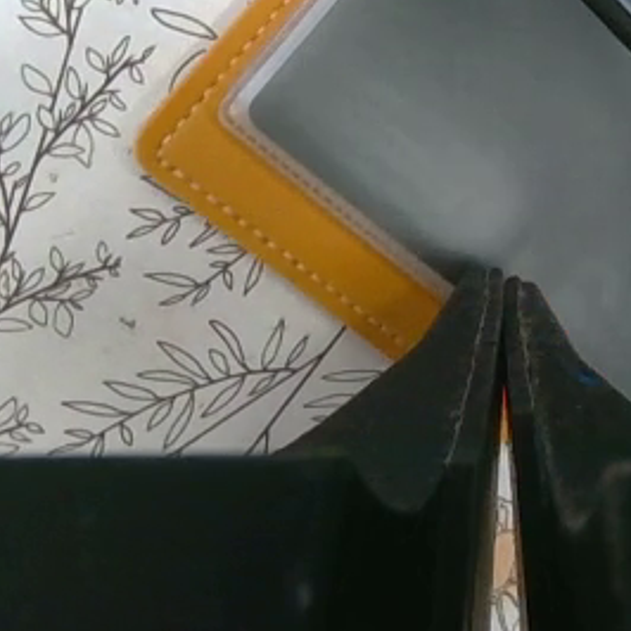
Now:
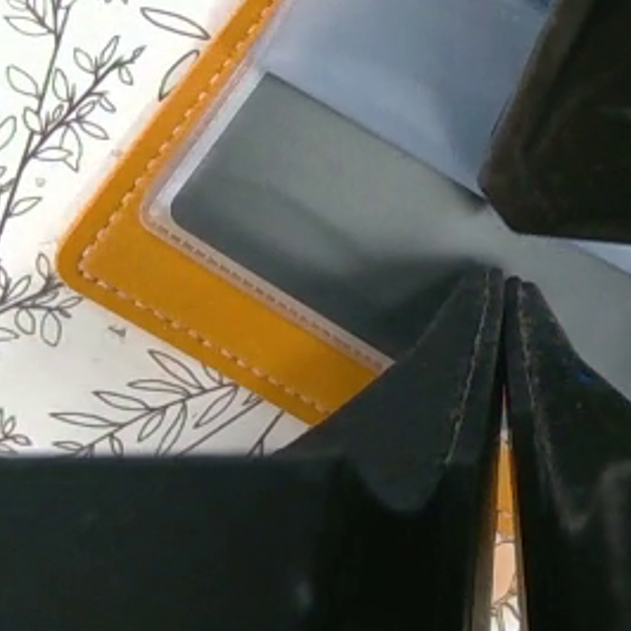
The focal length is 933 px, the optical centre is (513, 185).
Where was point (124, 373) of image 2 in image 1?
[134, 364]
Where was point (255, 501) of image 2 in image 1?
on the gripper
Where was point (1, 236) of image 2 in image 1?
[15, 229]
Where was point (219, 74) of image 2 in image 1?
[227, 73]
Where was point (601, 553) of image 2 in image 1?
on the gripper
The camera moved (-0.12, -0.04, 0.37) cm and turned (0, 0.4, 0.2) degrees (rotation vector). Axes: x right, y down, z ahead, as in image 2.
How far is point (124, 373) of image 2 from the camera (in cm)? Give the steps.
Match in image 1: (134, 364)
Lens distortion: small
With the camera's turn undone = (134, 364) rotated by (0, -0.4, -0.2) degrees = (127, 366)
Parallax in y = 366 − 373 = -7 px, too small to triangulate
Depth by eye ≈ 14.0 cm
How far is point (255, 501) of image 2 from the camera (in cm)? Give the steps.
Match in image 1: it moves with the camera, so can't triangulate
Depth by eye ≈ 3.3 cm
